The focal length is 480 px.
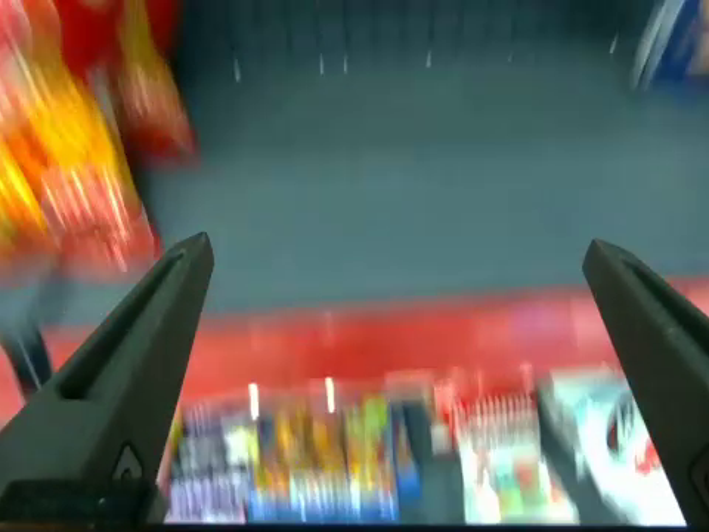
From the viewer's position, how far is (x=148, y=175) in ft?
1.005

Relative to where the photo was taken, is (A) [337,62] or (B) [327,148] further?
(A) [337,62]

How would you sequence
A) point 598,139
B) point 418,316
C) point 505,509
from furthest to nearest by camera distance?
point 505,509 → point 598,139 → point 418,316

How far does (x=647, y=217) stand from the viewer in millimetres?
248

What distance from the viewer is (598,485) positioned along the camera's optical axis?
523 millimetres

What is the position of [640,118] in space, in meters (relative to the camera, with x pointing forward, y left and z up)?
(0.330, -0.196, 0.101)

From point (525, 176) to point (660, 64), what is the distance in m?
0.167

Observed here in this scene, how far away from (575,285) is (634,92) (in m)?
0.228

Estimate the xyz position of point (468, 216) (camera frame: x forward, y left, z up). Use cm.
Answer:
(25.6, -6.1, 2.6)

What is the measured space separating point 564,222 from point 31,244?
26.4 centimetres

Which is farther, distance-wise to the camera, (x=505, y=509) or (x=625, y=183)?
(x=505, y=509)

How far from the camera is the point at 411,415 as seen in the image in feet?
1.966

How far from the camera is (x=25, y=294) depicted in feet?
0.753

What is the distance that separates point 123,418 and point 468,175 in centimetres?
24.6

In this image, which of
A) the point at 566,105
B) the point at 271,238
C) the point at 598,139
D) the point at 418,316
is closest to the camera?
the point at 418,316

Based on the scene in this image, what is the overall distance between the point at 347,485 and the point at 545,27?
0.482 metres

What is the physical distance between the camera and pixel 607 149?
30.1 cm

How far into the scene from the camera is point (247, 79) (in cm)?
40.9

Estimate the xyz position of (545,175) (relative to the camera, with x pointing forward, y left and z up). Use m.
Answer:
(0.284, -0.112, 0.053)

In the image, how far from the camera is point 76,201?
22.8 centimetres

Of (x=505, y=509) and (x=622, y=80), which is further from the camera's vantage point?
(x=505, y=509)

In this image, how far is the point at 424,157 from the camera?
305 mm

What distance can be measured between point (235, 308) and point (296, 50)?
11.58 inches
